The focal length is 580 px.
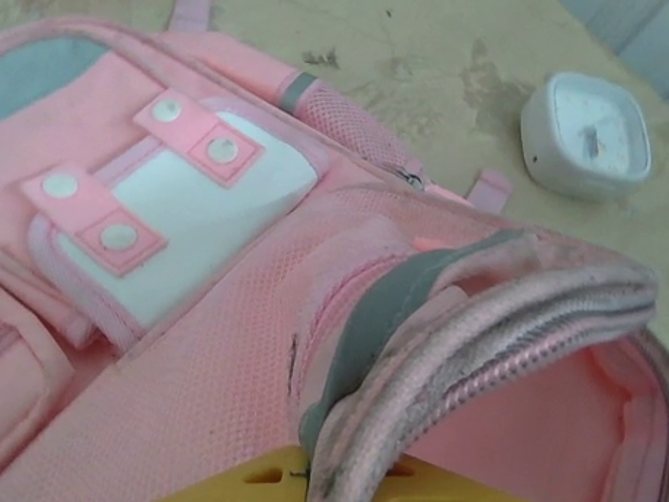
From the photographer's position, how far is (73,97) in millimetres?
250

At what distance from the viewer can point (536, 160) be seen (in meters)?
0.442

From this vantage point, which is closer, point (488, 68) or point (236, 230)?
point (236, 230)

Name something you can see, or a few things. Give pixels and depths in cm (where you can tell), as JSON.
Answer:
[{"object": "backpack", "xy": [150, 394]}, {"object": "white rounded-square box", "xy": [584, 135], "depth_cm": 44.3}]

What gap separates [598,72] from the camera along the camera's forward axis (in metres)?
0.566

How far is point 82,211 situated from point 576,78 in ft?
1.269

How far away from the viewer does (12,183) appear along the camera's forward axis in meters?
0.223

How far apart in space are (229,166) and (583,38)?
1.622ft

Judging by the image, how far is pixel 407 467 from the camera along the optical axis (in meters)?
0.079

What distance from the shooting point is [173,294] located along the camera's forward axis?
0.207 meters

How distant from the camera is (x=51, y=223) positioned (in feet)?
0.707

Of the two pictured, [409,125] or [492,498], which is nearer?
[492,498]

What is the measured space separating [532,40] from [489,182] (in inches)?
8.15

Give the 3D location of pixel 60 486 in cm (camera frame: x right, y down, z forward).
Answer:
(-7.9, 6.8, 16.2)

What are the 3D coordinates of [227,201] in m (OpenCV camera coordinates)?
(-0.043, -0.020, 0.232)

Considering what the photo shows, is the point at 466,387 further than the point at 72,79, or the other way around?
the point at 72,79

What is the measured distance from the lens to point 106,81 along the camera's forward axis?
25.8 cm

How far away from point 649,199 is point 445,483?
1.607ft
